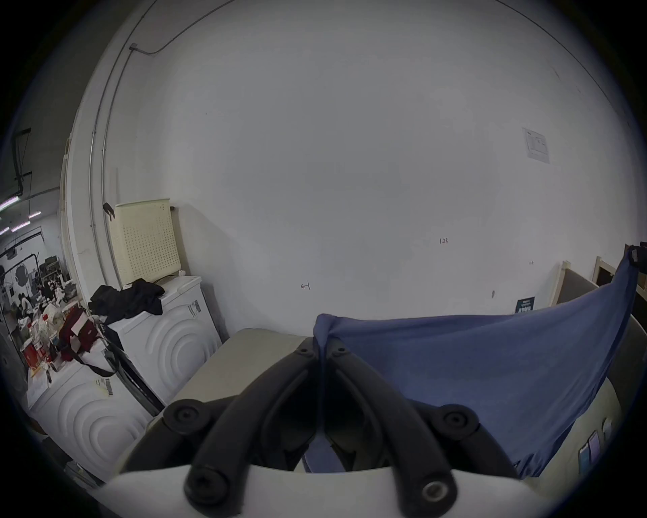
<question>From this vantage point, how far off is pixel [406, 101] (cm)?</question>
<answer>The camera is 57.3 centimeters from pixel [406, 101].</answer>
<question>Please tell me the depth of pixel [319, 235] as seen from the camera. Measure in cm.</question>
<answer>Somewhere near 83.1 centimeters.</answer>
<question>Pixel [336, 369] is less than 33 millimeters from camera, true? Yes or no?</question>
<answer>no</answer>
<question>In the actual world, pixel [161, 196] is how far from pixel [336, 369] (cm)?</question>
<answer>Somewhere around 153.9 centimeters.</answer>
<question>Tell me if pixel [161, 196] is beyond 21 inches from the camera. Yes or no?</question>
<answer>yes</answer>
